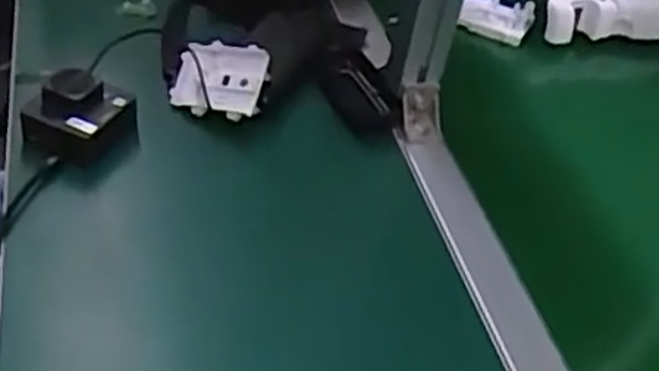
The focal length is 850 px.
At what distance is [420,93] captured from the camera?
764 millimetres

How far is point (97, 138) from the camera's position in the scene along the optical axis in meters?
0.686

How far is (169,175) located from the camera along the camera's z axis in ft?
2.393

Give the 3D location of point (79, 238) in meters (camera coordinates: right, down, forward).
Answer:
(-0.199, 0.042, 0.658)

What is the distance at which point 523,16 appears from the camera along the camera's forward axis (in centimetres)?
91.9

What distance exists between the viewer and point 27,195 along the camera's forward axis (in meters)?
0.647

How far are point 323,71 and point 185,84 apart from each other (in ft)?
0.473

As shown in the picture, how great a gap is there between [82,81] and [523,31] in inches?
18.64

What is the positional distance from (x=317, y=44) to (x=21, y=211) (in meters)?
0.403

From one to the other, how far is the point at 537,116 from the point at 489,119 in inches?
2.15

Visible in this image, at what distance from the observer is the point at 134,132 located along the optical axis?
0.717 metres

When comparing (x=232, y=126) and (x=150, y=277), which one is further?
(x=232, y=126)

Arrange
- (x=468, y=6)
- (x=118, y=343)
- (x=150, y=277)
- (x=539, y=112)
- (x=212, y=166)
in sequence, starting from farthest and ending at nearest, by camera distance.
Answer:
(x=539, y=112) → (x=468, y=6) → (x=212, y=166) → (x=150, y=277) → (x=118, y=343)

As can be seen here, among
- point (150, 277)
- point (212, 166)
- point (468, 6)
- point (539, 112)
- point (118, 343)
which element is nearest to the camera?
point (118, 343)

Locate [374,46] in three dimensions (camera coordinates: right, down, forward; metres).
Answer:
(0.045, -0.142, 0.873)

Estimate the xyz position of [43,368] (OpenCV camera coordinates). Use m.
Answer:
(-0.189, 0.121, 0.541)

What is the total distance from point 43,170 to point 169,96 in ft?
0.464

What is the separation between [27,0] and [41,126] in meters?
0.323

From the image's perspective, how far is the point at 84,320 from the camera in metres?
0.591

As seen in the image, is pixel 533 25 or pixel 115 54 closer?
pixel 115 54

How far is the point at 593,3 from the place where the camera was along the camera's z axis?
90.2cm

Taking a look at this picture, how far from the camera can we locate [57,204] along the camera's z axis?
66.3 centimetres

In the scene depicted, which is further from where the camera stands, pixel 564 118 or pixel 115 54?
pixel 564 118
